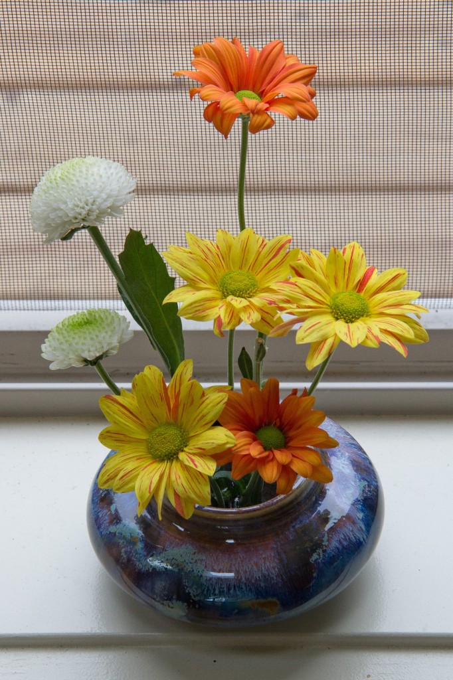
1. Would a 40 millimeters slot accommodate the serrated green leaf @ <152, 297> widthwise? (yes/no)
yes
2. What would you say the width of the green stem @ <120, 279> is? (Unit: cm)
0.4 centimeters
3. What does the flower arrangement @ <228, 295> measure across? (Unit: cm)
Around 15.6 centimeters, I'd say.
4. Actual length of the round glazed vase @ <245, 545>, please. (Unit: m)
Around 0.136 meters, longest side.
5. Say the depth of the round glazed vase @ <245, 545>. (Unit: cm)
It's roughly 47.2 centimeters from the lens.
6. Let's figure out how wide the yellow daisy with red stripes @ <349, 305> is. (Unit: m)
0.056 meters, roughly.
